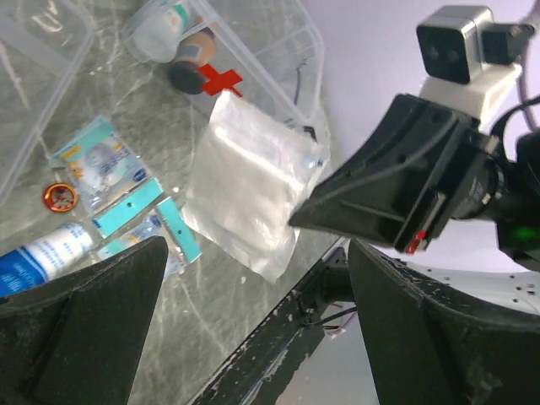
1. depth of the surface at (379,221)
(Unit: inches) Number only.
9.2
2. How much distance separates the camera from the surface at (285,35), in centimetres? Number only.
49.4
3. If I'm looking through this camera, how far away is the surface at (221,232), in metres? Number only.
0.237
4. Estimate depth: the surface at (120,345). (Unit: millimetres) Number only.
104
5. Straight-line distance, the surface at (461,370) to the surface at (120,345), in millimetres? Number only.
95
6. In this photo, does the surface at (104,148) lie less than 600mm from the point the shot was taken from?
yes
